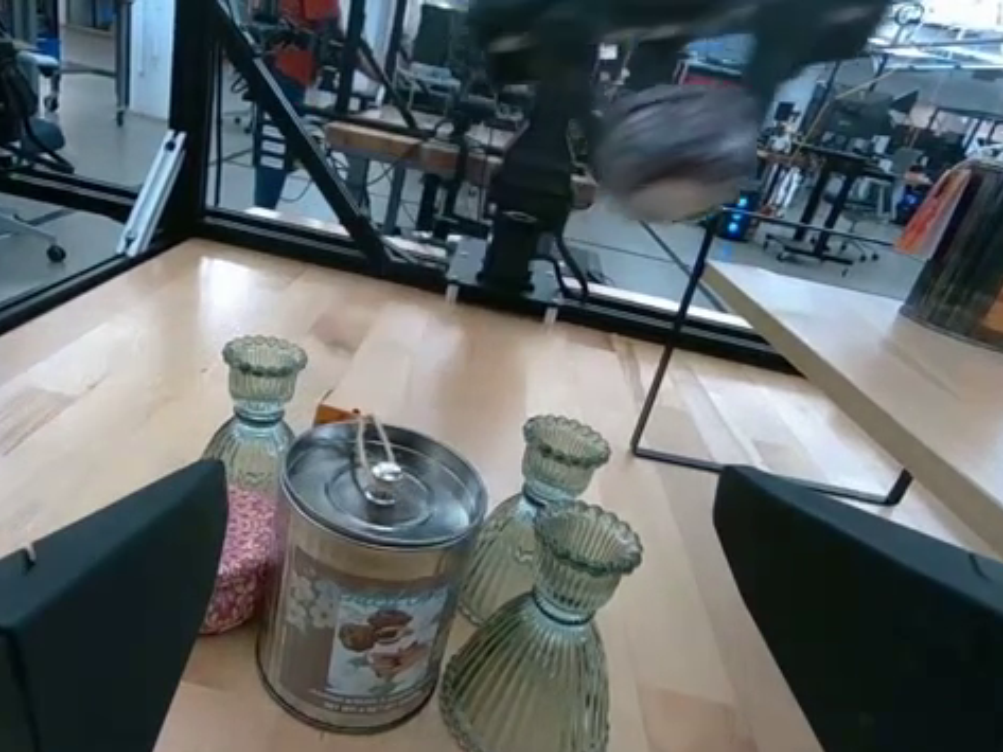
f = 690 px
Query: wondering how long the silvery can is
Answer in centimetres. Just the number.
Result: 11.1
Query: Please work out how wide the silvery can is. Answer in centimetres. Just the number.
Result: 6.4
